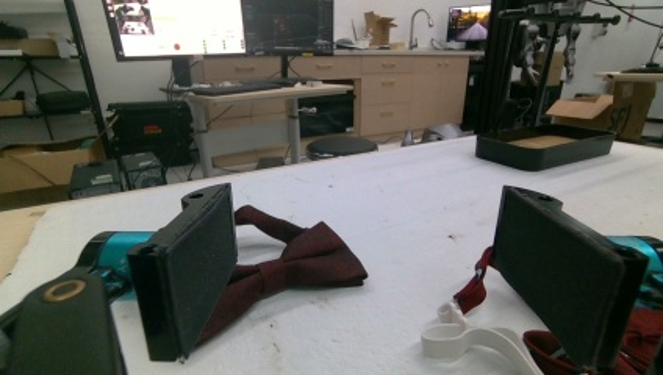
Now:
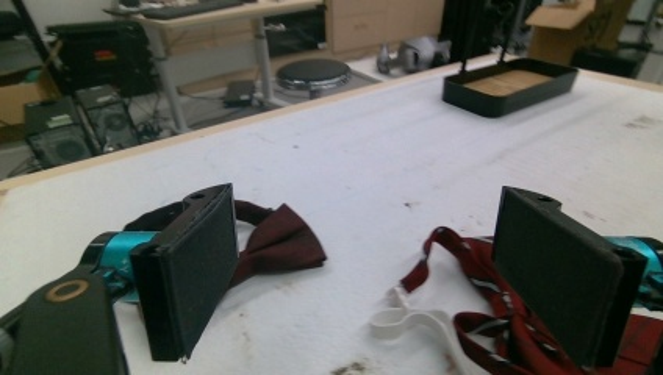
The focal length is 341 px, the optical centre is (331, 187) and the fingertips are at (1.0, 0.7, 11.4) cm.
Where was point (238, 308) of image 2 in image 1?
[268, 319]
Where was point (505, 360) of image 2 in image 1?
out of view
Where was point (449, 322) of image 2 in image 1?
[519, 341]
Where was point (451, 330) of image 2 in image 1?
[523, 349]
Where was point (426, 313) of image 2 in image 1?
[489, 329]
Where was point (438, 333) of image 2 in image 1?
[506, 355]
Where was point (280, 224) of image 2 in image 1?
[316, 239]
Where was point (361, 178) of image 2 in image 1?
[400, 213]
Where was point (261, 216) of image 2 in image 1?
[296, 233]
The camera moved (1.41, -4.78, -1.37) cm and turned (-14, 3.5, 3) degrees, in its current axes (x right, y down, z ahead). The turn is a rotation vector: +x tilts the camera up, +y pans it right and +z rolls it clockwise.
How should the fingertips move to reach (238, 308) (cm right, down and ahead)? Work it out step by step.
Match in image 1: (268, 319)
Lens distortion: small
Without the rotation = (268, 319) rotated by (14, -3.5, -3) degrees = (255, 234)
Disparity in y = 234 − 308 = -74 px
Pixels from centre = 234 − 187 = 47 px
Depth = (focal length × move down − pixels from centre × move ahead) / disparity = (341 × (-4.78) − 47 × (-1.37)) / (-74) = (-1629.98 − (-64.39)) / (-74) = -1565.59 / (-74) = 21.2 cm
Right of the camera = (x − centre x) × depth / focal length = (238 − 331) × 21.2 / 341 = -5.8 cm
Down from the camera = (y − centre y) × depth / focal length = (308 − 187) × 21.2 / 341 = 7.5 cm
Offset = (right, down, depth) − fingertips = (-5.8, 7.5, 21.2) − (1.0, 0.7, 11.4) = (-6.8, 6.8, 9.8) cm
If I closed now, would that point be between the fingertips? no
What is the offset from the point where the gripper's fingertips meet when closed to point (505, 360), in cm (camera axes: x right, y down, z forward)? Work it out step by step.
Match in image 1: out of view, so can't triangulate
Estimated depth ≈ 16.1 cm
Right of the camera ≈ 8.3 cm
Down from the camera ≈ 8.3 cm
Offset = (right, down, depth) − fingertips = (8.3, 8.3, 16.1) − (1.0, 0.7, 11.4) = (7.3, 7.6, 4.7) cm
If I closed now, would that point be between the fingertips? no
